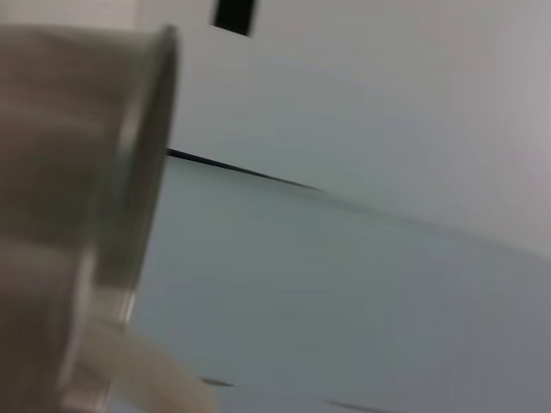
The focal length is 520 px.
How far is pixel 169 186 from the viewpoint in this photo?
0.808 meters

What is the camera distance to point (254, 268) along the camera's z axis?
72.6 centimetres

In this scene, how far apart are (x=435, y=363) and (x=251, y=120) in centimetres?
44.6

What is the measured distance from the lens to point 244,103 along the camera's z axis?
810 millimetres

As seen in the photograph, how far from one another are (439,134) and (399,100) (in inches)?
3.58

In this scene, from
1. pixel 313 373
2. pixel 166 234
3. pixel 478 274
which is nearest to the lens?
pixel 313 373

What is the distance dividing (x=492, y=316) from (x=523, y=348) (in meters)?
0.060

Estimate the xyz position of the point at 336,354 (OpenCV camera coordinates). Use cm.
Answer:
(6.9, 18.4, 65.3)

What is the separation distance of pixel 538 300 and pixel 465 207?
188mm

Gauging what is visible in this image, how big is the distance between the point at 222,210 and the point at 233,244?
7.5cm

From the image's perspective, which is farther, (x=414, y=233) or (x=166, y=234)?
(x=414, y=233)

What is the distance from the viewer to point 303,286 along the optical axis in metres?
0.728

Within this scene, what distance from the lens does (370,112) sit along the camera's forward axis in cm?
81.1

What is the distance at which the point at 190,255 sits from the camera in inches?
27.81

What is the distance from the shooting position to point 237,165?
2.888ft

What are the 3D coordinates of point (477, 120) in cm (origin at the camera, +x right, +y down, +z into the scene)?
(30.4, -13.5, 81.4)

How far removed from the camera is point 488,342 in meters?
0.749

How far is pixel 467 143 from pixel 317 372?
17.58 inches

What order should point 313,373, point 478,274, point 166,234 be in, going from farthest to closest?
point 478,274
point 166,234
point 313,373

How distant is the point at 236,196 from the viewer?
0.839m

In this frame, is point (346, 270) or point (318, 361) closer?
point (318, 361)

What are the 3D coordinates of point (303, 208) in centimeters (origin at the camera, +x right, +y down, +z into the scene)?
(3.7, 0.2, 87.0)

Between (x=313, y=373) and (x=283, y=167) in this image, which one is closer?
(x=313, y=373)
